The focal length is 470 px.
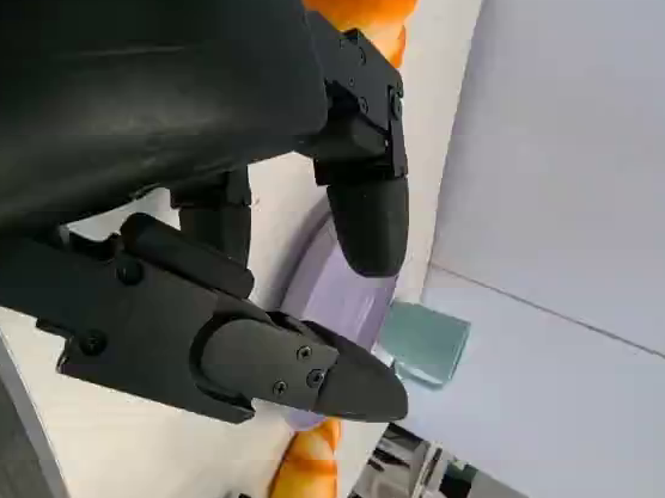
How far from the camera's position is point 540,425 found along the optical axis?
0.727m

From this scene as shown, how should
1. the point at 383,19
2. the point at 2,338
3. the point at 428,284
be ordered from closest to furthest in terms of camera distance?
the point at 2,338
the point at 383,19
the point at 428,284

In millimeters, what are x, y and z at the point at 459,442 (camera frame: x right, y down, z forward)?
(229, 350, 841)

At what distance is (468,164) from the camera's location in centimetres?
61.6

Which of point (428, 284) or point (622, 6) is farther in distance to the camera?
point (428, 284)

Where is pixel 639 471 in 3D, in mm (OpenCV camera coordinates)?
(438, 319, 662)

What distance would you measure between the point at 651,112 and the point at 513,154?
0.479ft

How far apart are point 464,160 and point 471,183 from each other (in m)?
0.032

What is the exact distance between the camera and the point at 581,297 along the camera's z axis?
23.82 inches

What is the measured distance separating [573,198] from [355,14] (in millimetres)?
445

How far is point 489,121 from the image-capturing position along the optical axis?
1.898ft

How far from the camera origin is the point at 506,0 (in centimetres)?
51.8

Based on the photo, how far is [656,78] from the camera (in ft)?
1.550

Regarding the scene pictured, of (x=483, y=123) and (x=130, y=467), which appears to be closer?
(x=130, y=467)

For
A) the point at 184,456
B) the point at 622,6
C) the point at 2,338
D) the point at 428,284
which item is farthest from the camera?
the point at 428,284

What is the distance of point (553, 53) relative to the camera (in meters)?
0.513

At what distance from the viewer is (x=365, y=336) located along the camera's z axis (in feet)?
1.497

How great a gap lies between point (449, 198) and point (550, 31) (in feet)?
0.771

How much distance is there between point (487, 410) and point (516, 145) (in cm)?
44.5

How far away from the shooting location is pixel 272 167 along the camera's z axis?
0.856 feet

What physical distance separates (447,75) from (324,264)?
32.0 cm

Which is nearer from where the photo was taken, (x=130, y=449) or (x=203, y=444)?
(x=130, y=449)

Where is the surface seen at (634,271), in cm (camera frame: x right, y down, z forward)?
(36.0, 2.7, 55.6)
